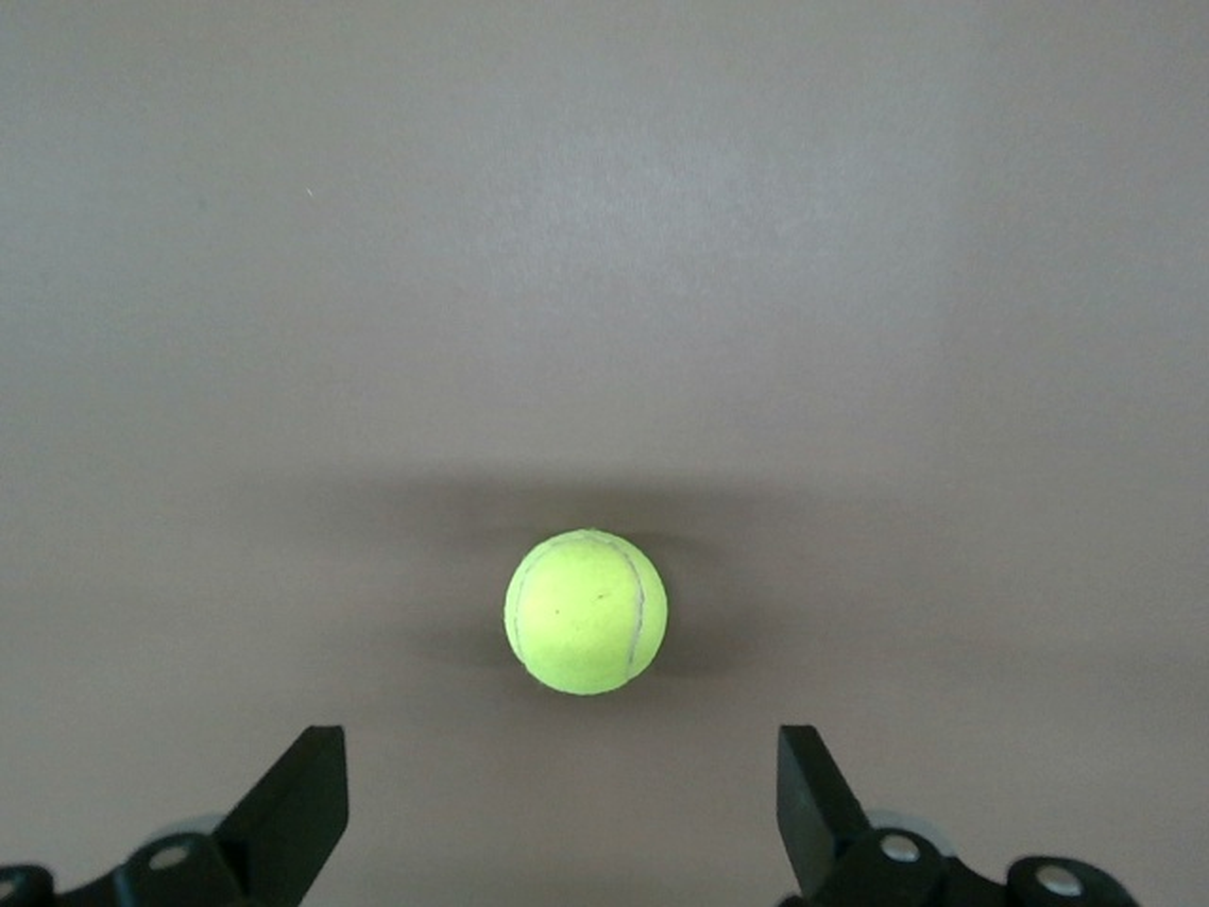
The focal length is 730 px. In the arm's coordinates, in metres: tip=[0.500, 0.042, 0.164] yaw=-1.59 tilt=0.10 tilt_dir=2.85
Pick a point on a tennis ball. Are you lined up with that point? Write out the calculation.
Tennis ball: at (586, 611)
Going straight down, the gripper lands at: (591, 568)
Error right in the image ≈ -0.002 m
Error up in the image ≈ -0.015 m
Image right, in the arm's axes = (cos(yaw), sin(yaw)) = (cos(-1.59), sin(-1.59)) = (-0.019, -1.000)
Image up, in the arm's axes = (-sin(yaw), cos(yaw)) = (1.000, -0.019)
Move = error right × image right + error up × image up = -0.002 × (-0.019, -1.000) + (-0.015) × (1.000, -0.019) = (-0.015, 0.002) m
Target = tip + move = (0.500, 0.042) + (-0.015, 0.002) = (0.485, 0.044) m
Distance to move = √((-0.015)² + 0.002²) = 0.015 m
Lined up (within 0.02 m)? 0.015 < 0.02, so yes
